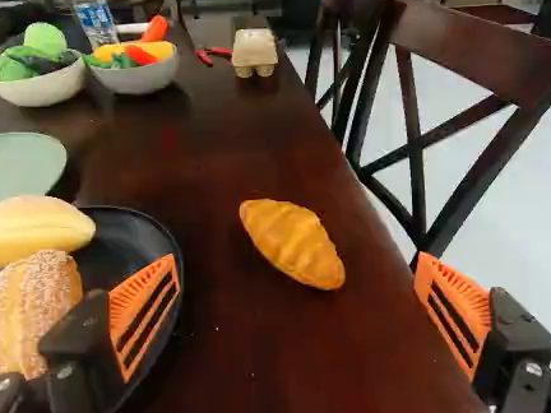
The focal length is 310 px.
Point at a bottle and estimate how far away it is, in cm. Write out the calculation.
Location: (89, 5)
Opposite edges: (74, 12), (105, 0)
Size in the image = √((105 - 74)² + (12 - 0)²) = 33 px
Real size ≈ 6.9 cm
Depth = focal length × real size / size in the image = 310 × 6.9 / 33 = 64.8 cm
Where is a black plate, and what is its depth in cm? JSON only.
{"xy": [129, 240], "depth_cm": 33.1}
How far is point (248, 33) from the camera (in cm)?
67.9
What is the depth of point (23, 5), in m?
2.157
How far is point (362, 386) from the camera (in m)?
0.232
